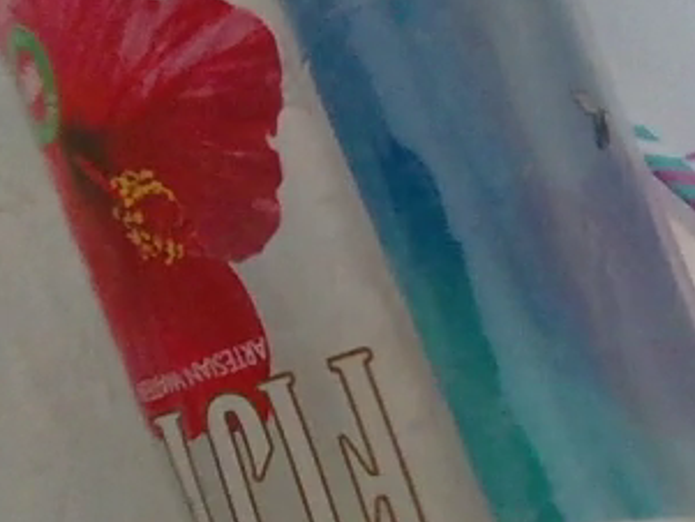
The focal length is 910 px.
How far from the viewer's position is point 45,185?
119 millimetres

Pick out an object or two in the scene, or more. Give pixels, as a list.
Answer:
- clear plastic bottle [372, 315]

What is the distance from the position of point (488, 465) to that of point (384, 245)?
0.02 metres

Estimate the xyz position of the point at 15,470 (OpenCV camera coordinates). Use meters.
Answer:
(-0.040, 0.025, 0.108)

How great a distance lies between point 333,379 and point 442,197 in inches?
0.76

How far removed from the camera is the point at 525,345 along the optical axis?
0.08m

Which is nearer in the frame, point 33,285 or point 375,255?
point 375,255

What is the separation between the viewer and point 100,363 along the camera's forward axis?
0.384 ft

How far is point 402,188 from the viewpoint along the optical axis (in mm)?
81

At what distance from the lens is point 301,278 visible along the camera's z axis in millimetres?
84

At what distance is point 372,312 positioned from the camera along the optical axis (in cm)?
8.2

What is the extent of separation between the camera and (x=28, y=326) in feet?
0.37

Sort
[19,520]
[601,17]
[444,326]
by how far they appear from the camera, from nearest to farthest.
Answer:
[444,326] < [19,520] < [601,17]

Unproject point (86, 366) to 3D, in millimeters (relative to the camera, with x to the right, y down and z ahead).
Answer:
(-34, 14, 116)

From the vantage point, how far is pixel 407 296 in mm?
81

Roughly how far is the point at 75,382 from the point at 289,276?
0.147 feet

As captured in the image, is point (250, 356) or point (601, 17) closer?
point (250, 356)
